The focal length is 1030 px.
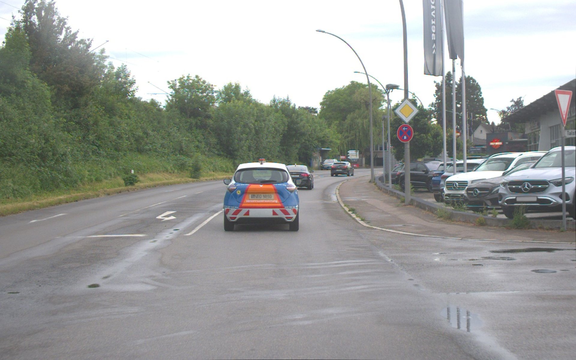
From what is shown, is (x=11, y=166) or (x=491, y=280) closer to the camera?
(x=491, y=280)

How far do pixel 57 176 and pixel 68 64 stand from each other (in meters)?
13.9

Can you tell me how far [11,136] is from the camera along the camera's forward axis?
42.4 metres

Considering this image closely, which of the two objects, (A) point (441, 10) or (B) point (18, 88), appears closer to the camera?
(A) point (441, 10)

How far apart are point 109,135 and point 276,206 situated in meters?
38.7

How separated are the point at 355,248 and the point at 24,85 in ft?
106

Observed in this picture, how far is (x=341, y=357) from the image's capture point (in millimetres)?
8382

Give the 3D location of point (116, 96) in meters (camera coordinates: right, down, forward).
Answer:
(-11.01, -5.16, 66.63)

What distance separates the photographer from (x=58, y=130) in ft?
155

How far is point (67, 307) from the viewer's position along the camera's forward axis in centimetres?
1115

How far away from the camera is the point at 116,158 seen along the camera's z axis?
6013 cm

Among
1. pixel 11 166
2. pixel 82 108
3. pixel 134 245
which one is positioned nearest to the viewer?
pixel 134 245

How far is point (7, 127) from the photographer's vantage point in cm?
4130

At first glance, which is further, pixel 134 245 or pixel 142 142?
pixel 142 142

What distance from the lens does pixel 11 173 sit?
40.0m

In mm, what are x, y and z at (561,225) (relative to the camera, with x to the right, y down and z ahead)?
(5935, 1048, 22133)

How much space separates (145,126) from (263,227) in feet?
157

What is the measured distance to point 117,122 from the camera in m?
63.9

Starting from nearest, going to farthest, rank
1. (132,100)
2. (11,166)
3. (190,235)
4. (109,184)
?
(190,235) < (11,166) < (109,184) < (132,100)

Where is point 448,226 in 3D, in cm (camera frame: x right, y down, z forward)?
(391, 121, 2477)

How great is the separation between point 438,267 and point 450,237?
655 cm

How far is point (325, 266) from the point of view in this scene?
1594 centimetres

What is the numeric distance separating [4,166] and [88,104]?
17151 millimetres
